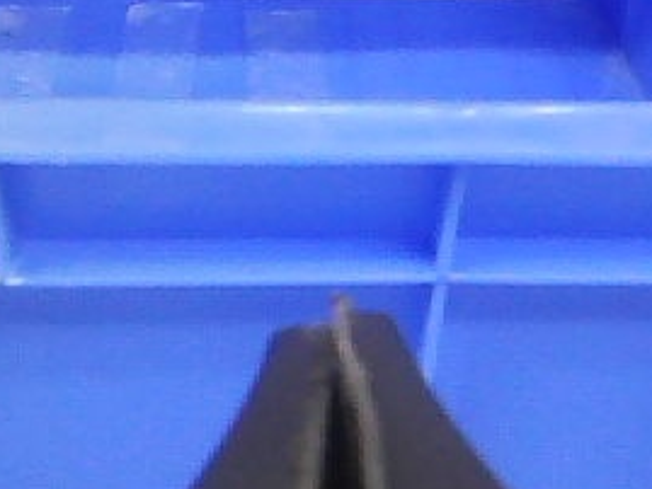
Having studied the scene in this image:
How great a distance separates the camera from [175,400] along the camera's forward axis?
212mm

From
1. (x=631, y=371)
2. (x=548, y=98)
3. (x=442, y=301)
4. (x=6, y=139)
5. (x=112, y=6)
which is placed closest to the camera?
(x=6, y=139)

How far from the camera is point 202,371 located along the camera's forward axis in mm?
208

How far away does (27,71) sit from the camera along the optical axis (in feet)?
1.451

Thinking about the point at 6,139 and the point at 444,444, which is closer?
the point at 444,444

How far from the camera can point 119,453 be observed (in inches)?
8.71

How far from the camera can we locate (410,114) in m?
0.173

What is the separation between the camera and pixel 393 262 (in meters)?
0.188

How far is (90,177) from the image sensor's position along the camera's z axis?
174 mm

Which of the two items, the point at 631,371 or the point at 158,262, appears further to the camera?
the point at 631,371

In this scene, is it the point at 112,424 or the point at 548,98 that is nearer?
the point at 112,424

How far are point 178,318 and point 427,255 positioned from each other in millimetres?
43

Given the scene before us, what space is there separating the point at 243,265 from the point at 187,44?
0.286 metres

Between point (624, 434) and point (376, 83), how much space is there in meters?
0.242

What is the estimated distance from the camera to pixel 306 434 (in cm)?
9.3

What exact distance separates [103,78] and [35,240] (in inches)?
10.56

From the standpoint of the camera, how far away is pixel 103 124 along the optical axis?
0.550ft

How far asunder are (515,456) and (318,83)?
0.789 ft

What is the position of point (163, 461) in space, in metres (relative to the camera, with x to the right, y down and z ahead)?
(-0.029, 0.039, 0.223)

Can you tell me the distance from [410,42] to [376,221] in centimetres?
29.1

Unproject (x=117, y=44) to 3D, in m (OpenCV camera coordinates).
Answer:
(-0.081, -0.077, 0.455)

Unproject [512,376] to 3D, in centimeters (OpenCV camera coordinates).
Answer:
(3.3, 2.3, 21.2)

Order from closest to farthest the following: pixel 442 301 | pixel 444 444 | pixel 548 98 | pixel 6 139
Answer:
1. pixel 444 444
2. pixel 6 139
3. pixel 442 301
4. pixel 548 98
